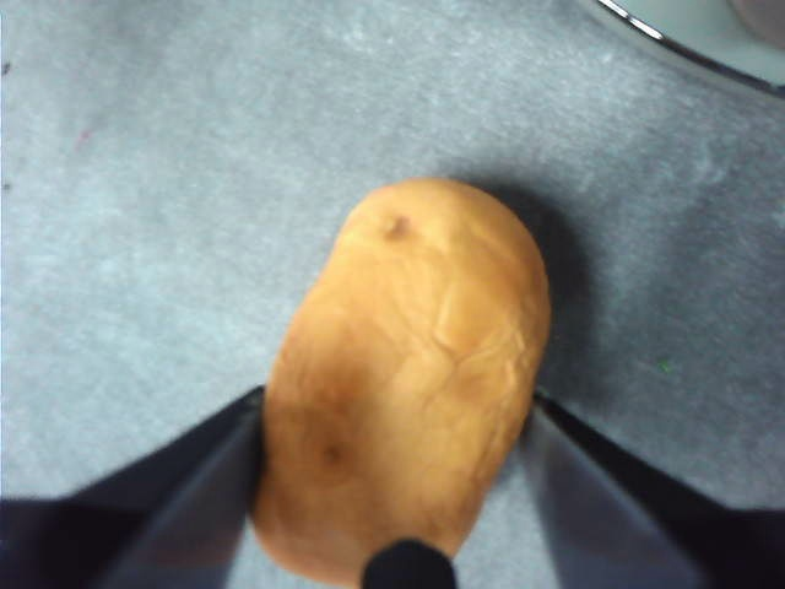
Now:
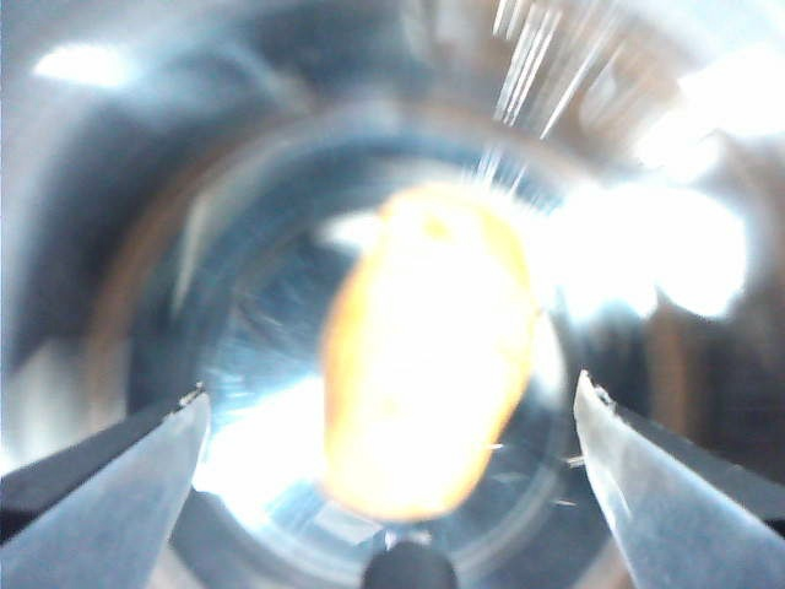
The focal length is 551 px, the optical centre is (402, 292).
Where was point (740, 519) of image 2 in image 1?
on the gripper
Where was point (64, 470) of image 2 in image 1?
on the gripper
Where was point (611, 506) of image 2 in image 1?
on the gripper
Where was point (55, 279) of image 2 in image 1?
out of view
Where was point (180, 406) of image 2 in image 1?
on the gripper
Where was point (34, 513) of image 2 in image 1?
on the gripper
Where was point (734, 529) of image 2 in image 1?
on the gripper
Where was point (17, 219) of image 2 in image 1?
out of view
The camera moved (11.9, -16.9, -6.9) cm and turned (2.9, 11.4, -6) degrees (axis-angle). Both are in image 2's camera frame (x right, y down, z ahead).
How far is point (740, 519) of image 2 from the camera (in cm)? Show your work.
Match in image 1: it moves with the camera, so can't triangulate
Depth ≈ 8.3 cm
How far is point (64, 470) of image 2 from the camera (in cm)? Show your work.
Match in image 1: it moves with the camera, so can't triangulate
Depth ≈ 8.7 cm
